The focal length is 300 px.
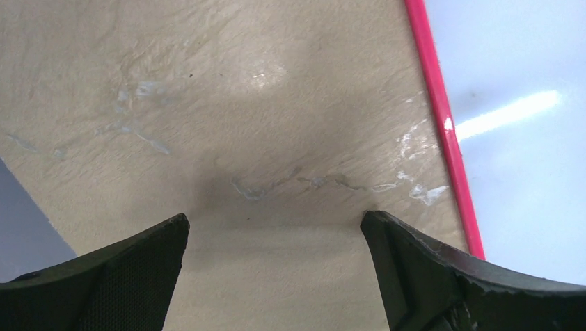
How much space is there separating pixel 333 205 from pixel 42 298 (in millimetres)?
111

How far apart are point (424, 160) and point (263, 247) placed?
0.091 m

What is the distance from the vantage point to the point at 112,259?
0.281 feet

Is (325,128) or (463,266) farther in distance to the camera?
(325,128)

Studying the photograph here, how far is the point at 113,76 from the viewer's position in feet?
0.425

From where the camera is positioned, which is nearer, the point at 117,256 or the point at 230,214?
the point at 117,256

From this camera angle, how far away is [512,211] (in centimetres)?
14.2

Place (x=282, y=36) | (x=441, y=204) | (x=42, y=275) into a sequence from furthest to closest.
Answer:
(x=441, y=204), (x=282, y=36), (x=42, y=275)

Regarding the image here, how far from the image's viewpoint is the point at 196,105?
13.2 centimetres

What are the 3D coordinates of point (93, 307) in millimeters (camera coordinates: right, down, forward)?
(-49, 35, 74)

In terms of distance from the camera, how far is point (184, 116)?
13.4 centimetres

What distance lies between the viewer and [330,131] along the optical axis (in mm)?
133

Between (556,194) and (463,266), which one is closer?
(463,266)

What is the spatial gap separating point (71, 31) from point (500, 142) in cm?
18.9

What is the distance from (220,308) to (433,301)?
0.131 metres

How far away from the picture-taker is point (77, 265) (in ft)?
0.265

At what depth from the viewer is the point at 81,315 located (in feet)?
0.229

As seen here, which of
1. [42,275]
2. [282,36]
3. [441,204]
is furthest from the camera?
[441,204]

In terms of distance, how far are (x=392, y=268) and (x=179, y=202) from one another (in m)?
0.103

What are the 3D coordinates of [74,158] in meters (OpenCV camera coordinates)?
(-0.105, -0.003, 0.143)

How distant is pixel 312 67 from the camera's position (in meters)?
0.124

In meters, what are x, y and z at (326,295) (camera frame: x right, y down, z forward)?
(0.019, 0.073, 0.166)

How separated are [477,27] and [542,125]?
0.174 ft
